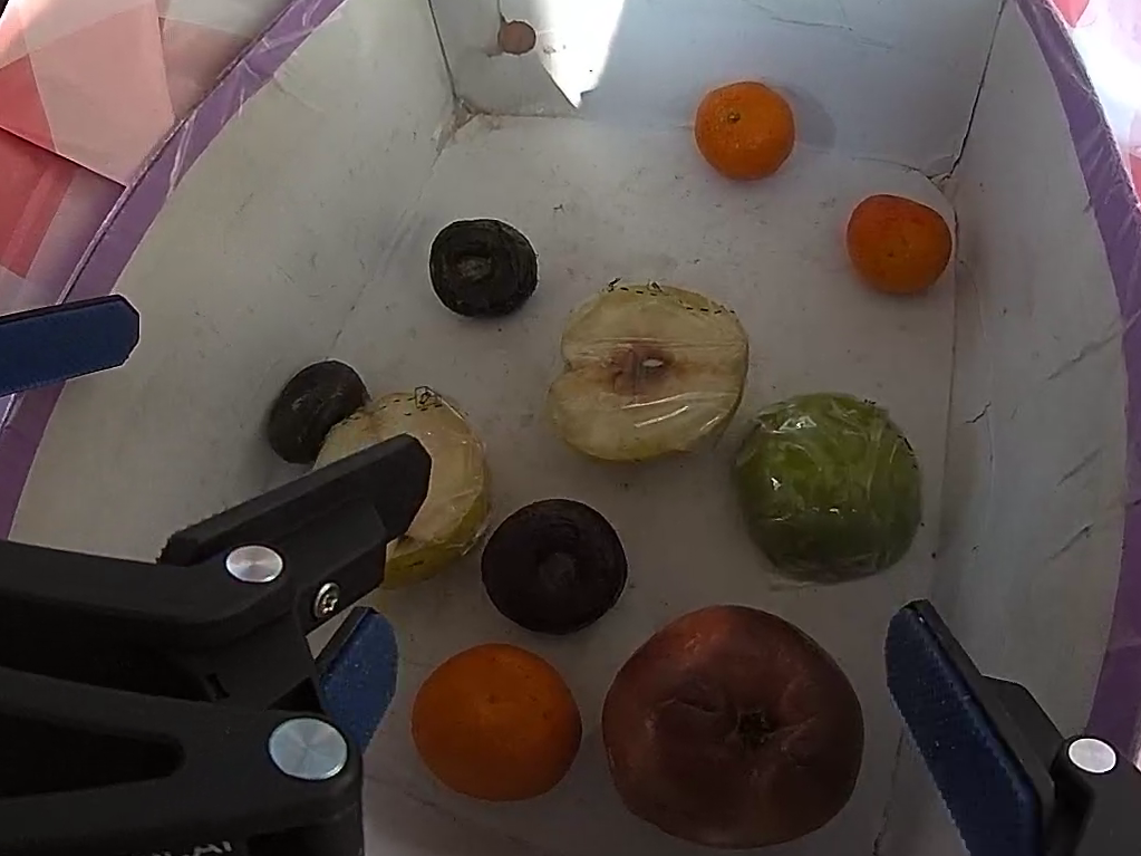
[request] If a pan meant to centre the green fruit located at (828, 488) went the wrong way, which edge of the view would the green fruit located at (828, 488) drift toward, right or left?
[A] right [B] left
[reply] [A]
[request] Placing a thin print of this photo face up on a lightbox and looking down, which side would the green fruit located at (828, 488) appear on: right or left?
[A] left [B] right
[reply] [B]
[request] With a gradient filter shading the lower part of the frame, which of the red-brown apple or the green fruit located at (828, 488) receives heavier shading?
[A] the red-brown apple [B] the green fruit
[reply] [A]
